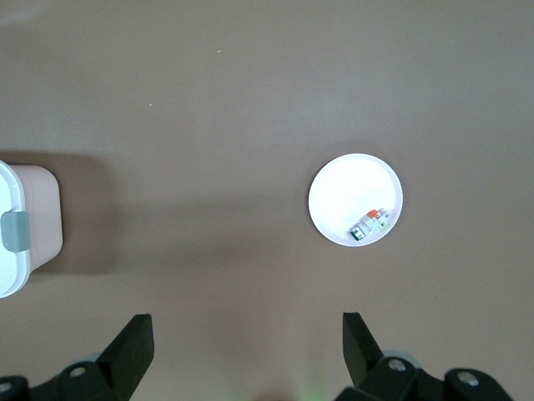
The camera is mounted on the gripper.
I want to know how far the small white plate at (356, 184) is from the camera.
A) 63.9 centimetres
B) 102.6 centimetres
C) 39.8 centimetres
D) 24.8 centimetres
A
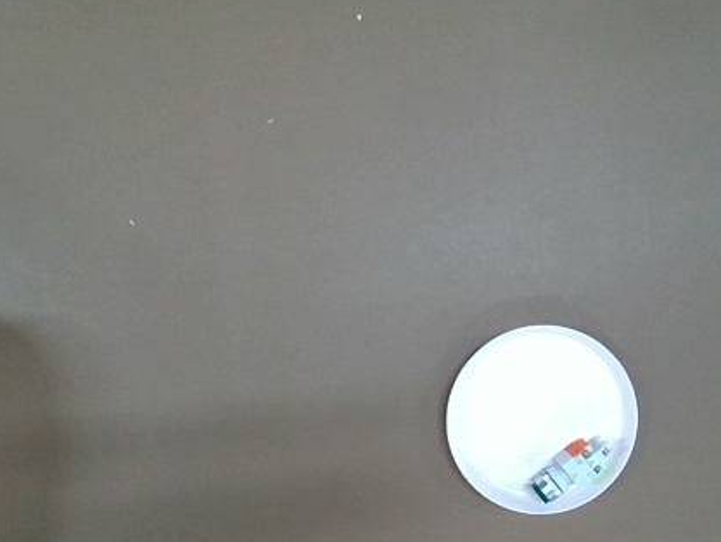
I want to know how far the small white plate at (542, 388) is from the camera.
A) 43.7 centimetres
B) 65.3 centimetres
B
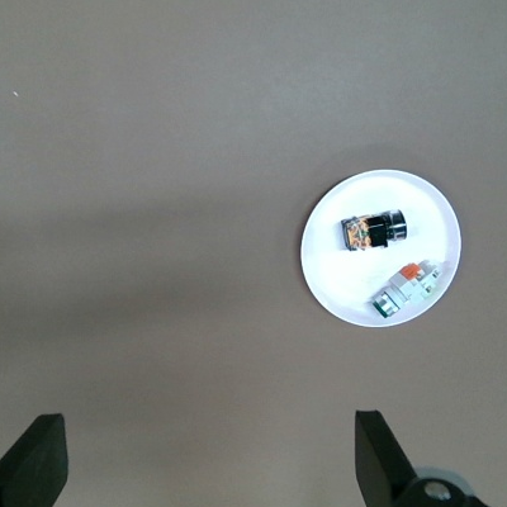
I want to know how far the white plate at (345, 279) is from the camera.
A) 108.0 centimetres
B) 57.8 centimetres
B
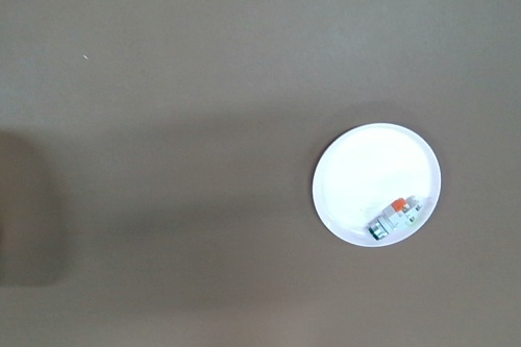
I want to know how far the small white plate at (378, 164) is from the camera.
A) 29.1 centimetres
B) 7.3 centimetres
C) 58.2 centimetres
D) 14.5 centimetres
C
